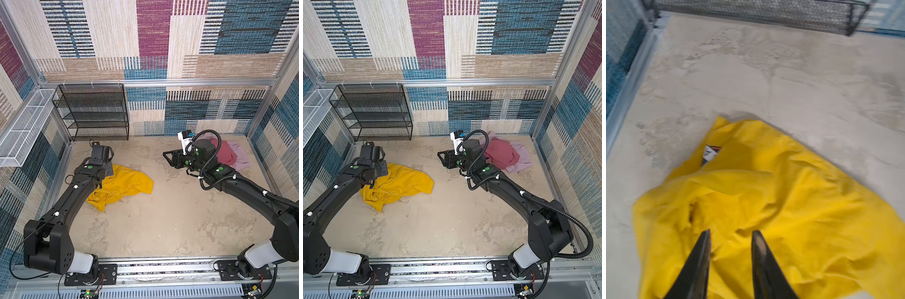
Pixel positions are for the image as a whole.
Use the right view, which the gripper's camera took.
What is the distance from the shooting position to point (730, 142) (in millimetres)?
248

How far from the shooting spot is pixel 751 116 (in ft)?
0.990

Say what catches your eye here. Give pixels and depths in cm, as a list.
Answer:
- yellow cloth [786,207]: 22.6 cm
- small label [710,154]: 25.1 cm

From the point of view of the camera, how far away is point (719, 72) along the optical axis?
32.2 cm

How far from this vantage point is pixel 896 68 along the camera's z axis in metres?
0.340

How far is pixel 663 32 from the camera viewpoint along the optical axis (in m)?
0.343

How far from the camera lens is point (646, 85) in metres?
0.306

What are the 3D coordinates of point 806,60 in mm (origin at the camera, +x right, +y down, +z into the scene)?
(95, -161, 337)

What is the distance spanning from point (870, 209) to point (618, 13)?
21.83 inches

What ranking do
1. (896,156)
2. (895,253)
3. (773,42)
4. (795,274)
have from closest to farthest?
(795,274), (895,253), (896,156), (773,42)

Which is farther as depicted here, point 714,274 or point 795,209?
point 795,209

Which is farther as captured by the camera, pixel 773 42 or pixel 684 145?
pixel 773 42

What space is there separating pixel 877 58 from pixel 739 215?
0.367 meters

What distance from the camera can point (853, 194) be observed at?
238 millimetres

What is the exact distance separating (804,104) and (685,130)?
218 millimetres

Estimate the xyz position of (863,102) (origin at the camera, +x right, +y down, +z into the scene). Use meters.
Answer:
(0.184, -0.077, 0.320)

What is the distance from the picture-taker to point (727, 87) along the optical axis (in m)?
0.314

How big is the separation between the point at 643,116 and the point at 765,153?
0.236 m
